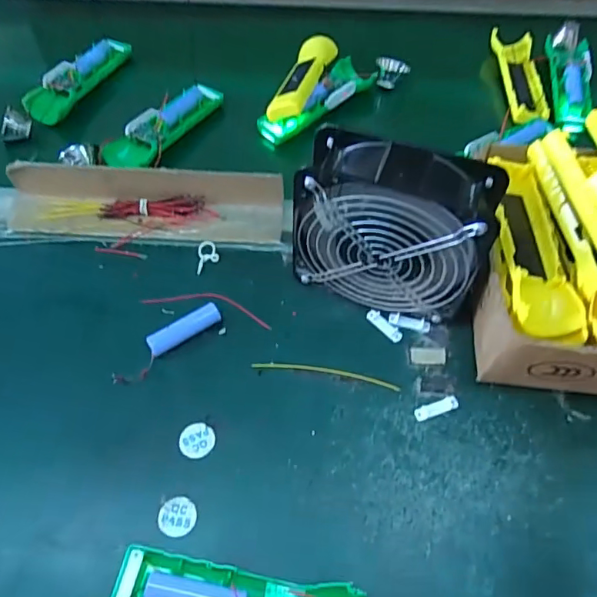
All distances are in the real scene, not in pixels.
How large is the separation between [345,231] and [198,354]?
0.168 m

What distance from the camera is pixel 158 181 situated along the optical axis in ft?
1.698

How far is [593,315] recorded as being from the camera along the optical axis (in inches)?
14.67

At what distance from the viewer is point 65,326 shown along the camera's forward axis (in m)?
0.464

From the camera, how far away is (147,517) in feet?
1.246

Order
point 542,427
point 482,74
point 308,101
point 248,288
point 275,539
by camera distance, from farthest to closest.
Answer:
point 482,74
point 308,101
point 248,288
point 542,427
point 275,539

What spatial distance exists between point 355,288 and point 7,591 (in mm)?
341

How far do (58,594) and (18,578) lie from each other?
30 millimetres

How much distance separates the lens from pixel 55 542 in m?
0.364

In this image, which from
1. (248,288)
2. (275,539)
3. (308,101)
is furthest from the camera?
(308,101)

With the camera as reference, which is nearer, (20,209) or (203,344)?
(203,344)

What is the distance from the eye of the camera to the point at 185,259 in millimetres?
507

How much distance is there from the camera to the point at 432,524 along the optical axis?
1.250ft

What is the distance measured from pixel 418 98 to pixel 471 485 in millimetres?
661

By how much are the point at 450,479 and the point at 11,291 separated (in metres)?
0.428

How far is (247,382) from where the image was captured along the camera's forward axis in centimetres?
44.1

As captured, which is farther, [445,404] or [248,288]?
[248,288]

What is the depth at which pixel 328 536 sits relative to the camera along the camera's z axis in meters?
0.377

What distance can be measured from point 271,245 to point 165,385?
0.175 m

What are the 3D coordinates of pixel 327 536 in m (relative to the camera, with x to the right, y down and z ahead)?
(0.021, 0.174, 0.376)

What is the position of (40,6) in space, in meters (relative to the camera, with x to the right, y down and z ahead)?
(-0.426, -0.482, 0.850)

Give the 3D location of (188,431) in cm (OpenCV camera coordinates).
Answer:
(-8.9, 10.7, 41.6)

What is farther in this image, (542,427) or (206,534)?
(542,427)
